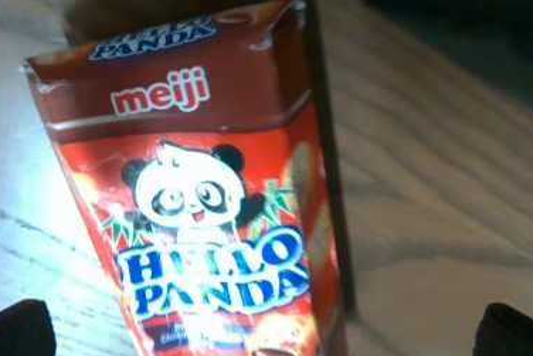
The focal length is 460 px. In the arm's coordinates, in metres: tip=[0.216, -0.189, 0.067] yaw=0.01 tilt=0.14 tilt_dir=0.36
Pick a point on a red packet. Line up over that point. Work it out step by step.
Red packet: at (176, 101)
Going straight down, the gripper lands at: (239, 234)
Gap right in the picture ≈ -0.015 m
Gap up in the picture ≈ 0.037 m
Picture right, in the arm's axes = (cos(yaw), sin(yaw)) = (cos(0.01), sin(0.01)) = (1.000, 0.010)
Picture up, in the arm's axes = (-sin(yaw), cos(yaw)) = (-0.010, 1.000)
Move = gap right · picture right + gap up · picture up = -0.015 · (1.000, 0.010) + 0.037 · (-0.010, 1.000) = (-0.015, 0.037) m
Goal = tip + move = (0.216, -0.189) + (-0.015, 0.037) = (0.201, -0.152) m
Length of the move = √((-0.015)² + 0.037²) = 0.040 m
Lined up to begin with (within 0.02 m)? 0.040 ≥ 0.02, so no
